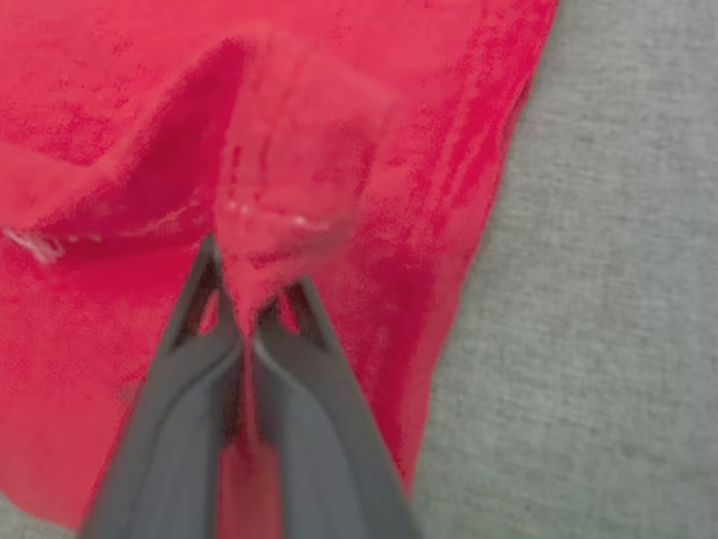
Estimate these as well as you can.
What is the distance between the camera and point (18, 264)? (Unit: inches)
6.2
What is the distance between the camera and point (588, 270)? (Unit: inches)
6.2
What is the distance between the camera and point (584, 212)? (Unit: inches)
6.4
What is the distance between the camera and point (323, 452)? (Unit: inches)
2.7
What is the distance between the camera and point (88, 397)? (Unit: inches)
5.7
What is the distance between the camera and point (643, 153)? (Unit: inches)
6.6
